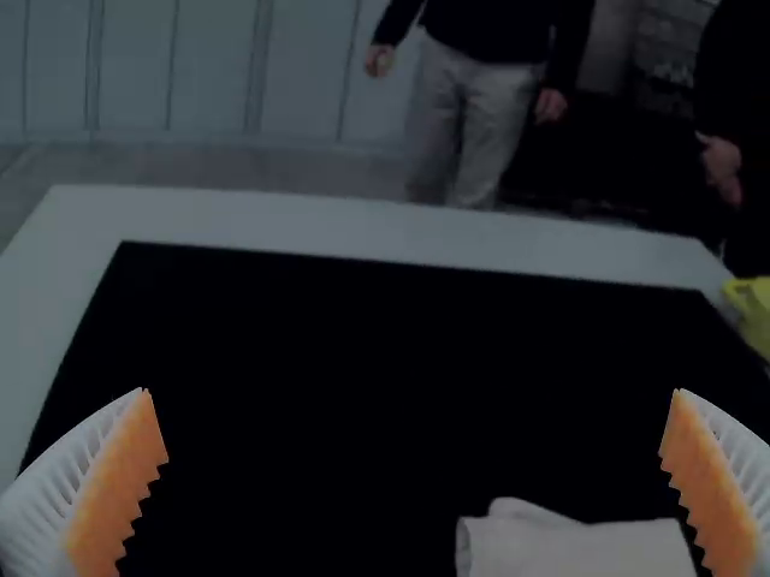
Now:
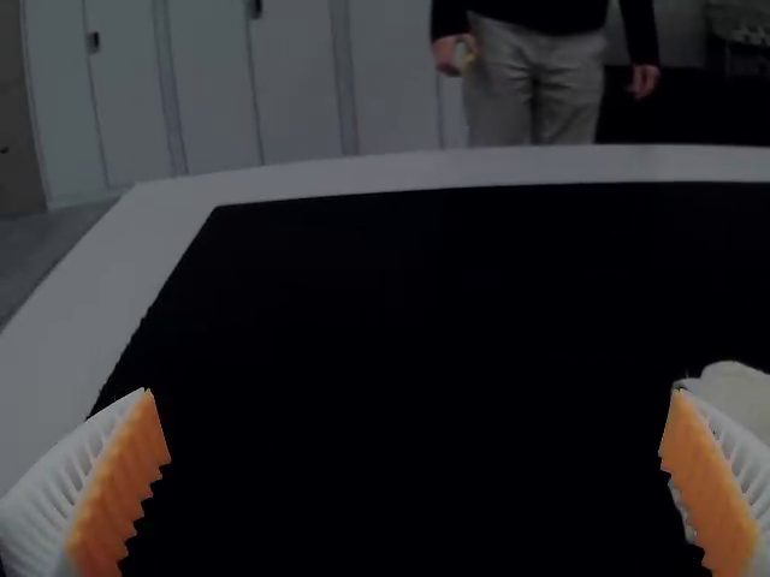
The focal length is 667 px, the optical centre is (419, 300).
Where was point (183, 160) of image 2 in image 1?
[97, 114]
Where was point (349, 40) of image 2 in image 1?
[272, 21]
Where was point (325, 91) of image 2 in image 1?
[239, 67]
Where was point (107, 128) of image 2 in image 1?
[34, 73]
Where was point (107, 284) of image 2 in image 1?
[31, 306]
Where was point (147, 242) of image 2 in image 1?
[64, 262]
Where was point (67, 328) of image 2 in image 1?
out of view
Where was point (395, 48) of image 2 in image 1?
[313, 36]
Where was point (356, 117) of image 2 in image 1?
[264, 96]
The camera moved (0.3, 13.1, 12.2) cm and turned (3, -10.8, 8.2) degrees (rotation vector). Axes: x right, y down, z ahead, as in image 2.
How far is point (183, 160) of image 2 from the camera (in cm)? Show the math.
Match in image 1: (97, 114)
Lens distortion: too large to triangulate
Depth ≈ 339.1 cm
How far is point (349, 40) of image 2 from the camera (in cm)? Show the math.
Match in image 1: (272, 21)
Lens distortion: too large to triangulate
Depth ≈ 316.1 cm
